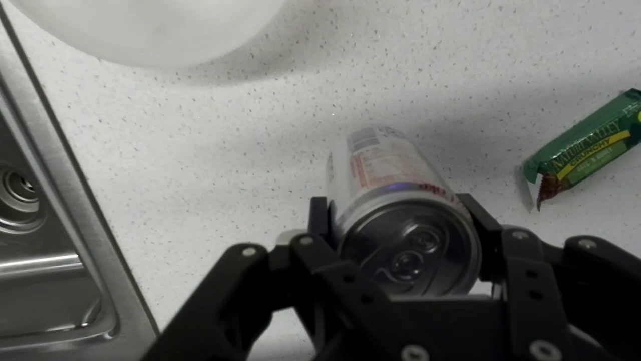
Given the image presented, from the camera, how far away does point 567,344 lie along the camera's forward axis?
2.74 inches

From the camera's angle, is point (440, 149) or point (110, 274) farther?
point (110, 274)

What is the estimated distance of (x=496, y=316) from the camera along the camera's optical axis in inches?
3.46

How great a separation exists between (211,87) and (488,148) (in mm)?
257

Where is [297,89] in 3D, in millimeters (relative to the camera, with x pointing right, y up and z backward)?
(-23, 75, -317)

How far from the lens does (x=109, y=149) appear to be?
339mm

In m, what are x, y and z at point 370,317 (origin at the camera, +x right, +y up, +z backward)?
(0.010, -0.030, -0.078)

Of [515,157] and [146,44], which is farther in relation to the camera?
[515,157]

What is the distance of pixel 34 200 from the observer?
0.36 meters

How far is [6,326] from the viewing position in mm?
443

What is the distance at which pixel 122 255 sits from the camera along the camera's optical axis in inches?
15.39

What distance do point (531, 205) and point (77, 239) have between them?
0.47m

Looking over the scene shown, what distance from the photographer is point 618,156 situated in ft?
1.06

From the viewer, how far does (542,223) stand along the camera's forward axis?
1.241ft

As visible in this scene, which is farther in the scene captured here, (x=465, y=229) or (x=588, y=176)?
(x=588, y=176)

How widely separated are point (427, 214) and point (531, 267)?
0.04m

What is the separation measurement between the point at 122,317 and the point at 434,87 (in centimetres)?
42.5
